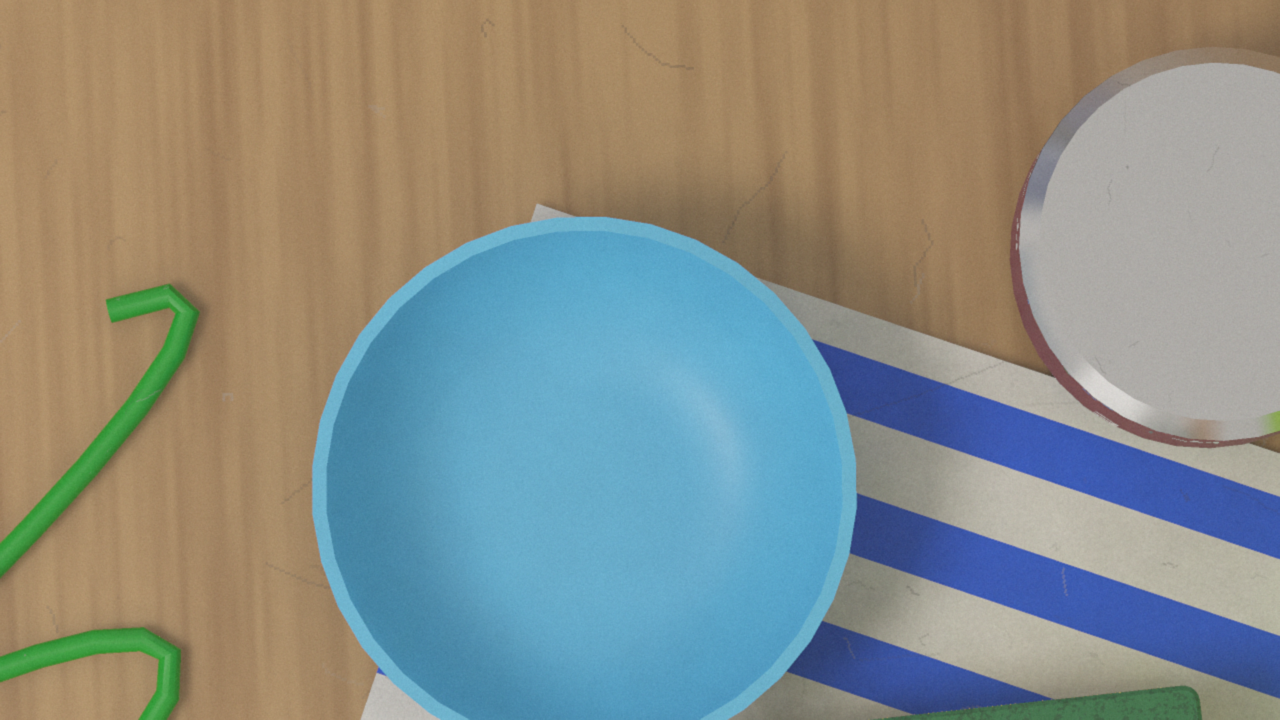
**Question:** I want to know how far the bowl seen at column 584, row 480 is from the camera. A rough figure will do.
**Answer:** 109 cm

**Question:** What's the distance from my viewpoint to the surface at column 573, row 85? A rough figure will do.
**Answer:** 110 cm

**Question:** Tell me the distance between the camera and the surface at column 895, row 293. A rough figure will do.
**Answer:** 110 cm

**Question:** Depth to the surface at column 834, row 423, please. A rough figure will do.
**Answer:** 106 cm

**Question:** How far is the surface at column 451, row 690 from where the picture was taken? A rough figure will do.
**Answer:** 107 cm

